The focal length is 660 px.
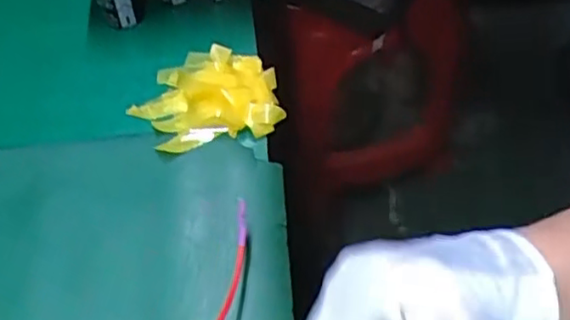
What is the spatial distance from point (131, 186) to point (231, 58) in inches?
5.09

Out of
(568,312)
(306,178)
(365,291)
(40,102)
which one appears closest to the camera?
(365,291)

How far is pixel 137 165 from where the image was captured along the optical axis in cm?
44.8

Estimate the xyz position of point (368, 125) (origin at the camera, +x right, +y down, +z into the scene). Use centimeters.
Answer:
(18.4, -7.7, 145.3)

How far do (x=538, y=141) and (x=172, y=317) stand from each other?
1.028 m

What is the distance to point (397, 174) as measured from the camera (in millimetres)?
1242

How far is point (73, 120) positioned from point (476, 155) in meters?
0.961

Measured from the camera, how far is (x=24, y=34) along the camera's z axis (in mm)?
501

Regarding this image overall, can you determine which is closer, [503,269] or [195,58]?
[503,269]

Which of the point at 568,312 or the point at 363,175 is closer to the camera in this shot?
the point at 568,312

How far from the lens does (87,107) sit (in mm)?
485

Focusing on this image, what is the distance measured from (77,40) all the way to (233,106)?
5.72 inches

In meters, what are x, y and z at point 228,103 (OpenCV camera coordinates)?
(-0.039, -0.039, 0.457)

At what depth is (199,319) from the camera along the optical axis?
0.374 m

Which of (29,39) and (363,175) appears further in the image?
(363,175)

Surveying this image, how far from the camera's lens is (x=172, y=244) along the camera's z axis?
15.93 inches

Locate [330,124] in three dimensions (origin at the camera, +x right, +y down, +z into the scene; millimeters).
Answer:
(103, -80, 1474)

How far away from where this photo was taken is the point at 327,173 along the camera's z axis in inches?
46.95

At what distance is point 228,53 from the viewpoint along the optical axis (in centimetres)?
49.8

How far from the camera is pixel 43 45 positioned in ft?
1.642

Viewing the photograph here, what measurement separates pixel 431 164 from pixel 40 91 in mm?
901

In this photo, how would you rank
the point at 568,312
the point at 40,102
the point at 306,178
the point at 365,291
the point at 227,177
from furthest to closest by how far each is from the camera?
the point at 306,178 → the point at 40,102 → the point at 227,177 → the point at 568,312 → the point at 365,291

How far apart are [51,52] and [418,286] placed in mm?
352
